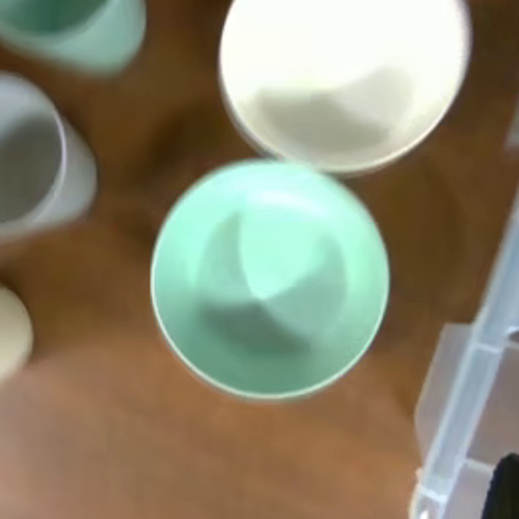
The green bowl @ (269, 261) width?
121 mm
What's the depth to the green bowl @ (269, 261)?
377 mm
